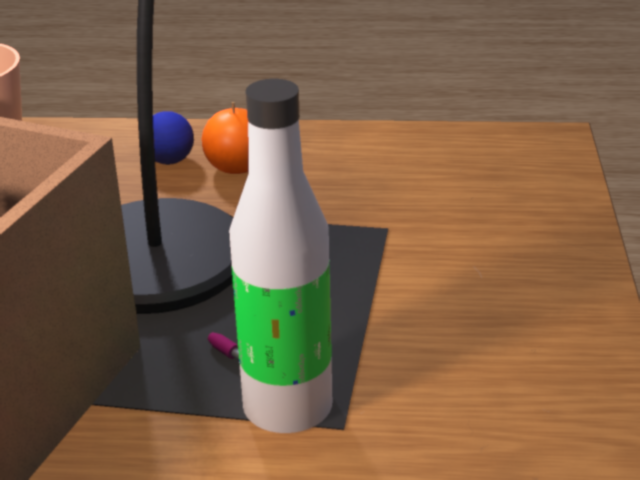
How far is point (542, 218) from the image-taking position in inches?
37.86

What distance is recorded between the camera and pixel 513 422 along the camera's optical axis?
0.754 metres

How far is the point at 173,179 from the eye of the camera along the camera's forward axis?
1030 mm

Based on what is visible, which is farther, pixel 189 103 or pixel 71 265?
pixel 189 103

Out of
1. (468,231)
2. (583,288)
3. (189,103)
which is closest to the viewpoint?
(583,288)

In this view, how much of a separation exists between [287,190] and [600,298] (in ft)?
1.031

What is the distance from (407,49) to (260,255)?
236.6 centimetres

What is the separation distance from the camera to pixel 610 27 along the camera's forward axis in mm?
3061

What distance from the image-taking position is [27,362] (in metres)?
0.691

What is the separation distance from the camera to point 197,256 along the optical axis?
89.0cm

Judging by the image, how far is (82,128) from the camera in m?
1.117

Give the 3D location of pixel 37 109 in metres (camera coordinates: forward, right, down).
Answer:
(2.729, -0.670, -0.310)

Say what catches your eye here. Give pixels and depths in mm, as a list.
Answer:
- bottle (281, 272): 678 mm

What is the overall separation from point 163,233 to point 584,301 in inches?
13.08

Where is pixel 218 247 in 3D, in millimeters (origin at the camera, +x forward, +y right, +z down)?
(900, -79, 6)

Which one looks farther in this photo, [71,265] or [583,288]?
[583,288]

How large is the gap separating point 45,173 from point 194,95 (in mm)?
2041

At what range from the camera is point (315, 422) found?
0.751 metres
